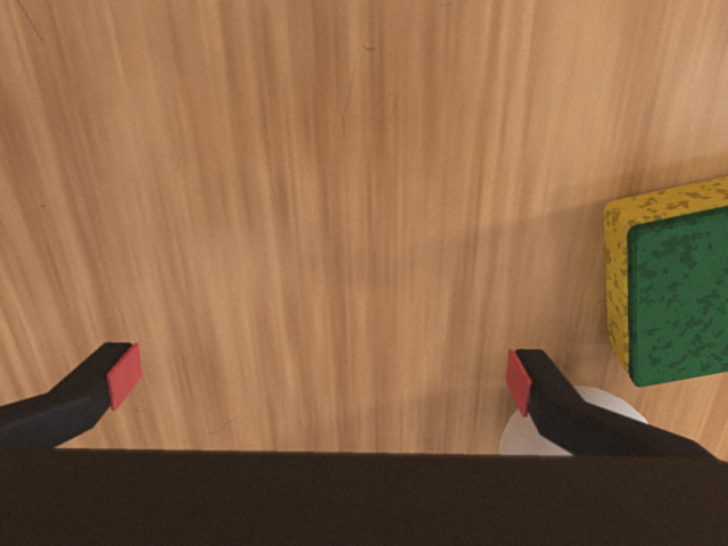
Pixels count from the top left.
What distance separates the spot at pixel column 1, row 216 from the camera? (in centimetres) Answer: 19.8
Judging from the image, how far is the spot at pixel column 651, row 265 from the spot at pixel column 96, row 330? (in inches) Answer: 7.8
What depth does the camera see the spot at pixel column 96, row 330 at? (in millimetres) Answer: 222
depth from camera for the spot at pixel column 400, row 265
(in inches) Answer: 8.2
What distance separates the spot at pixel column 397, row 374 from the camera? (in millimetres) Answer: 234
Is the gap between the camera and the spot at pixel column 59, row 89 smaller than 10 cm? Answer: no
